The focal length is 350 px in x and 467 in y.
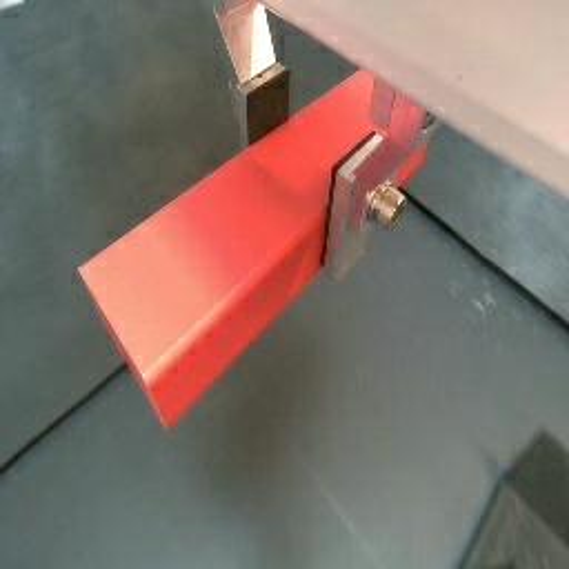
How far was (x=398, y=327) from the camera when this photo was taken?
32.2cm

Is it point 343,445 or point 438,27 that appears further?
point 343,445

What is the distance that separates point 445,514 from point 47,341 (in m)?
0.307

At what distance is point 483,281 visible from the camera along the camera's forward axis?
35.3 centimetres

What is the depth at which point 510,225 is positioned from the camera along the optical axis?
1.137ft

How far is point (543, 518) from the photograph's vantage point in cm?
24.2

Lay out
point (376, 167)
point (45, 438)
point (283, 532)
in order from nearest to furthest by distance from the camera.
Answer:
point (376, 167) → point (283, 532) → point (45, 438)

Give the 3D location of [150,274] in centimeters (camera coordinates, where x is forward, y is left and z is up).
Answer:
(10.7, 3.9, 0.3)

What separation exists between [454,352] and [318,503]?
0.161m

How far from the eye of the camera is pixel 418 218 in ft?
1.286

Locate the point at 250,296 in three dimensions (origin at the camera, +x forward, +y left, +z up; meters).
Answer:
(0.111, 0.009, -0.002)

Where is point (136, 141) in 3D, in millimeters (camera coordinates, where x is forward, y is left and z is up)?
(283, 115, 89)

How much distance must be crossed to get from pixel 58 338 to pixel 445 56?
0.286 m

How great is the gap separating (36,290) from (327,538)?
0.247m

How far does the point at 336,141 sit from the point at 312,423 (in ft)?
0.597

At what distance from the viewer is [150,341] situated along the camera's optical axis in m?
0.096

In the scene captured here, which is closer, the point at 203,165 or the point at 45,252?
the point at 45,252

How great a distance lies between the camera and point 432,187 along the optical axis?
0.386m

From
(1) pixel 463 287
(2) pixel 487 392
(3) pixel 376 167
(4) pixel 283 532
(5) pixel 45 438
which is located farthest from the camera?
(1) pixel 463 287

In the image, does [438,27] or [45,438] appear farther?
[45,438]

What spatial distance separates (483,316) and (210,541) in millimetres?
283

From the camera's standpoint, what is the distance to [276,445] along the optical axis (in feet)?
0.876

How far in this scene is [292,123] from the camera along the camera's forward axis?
150 mm
